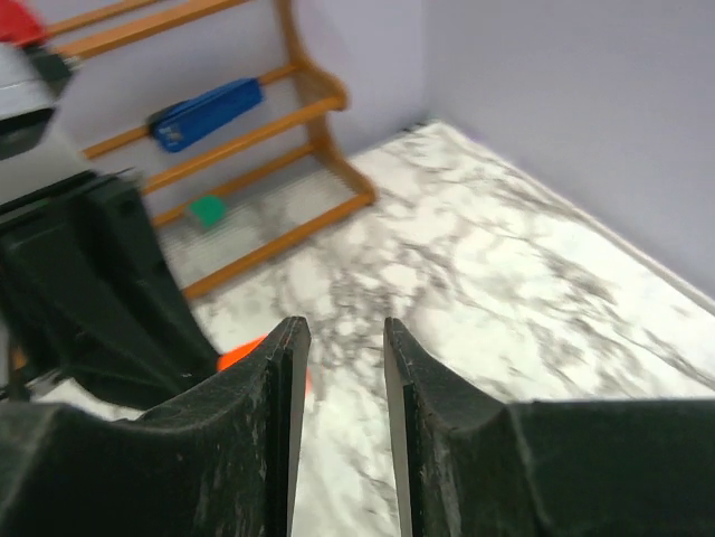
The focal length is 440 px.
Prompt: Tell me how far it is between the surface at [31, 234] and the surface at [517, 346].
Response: around 439 millimeters

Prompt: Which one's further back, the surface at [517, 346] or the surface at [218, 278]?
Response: the surface at [218, 278]

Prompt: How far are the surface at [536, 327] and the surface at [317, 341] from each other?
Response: around 248 millimeters

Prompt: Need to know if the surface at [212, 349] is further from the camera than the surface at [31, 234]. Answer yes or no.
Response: yes

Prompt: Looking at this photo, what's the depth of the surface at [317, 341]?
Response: around 511 millimeters

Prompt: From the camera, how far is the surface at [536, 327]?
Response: around 488 millimeters

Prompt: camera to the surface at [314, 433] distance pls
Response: around 441 millimeters

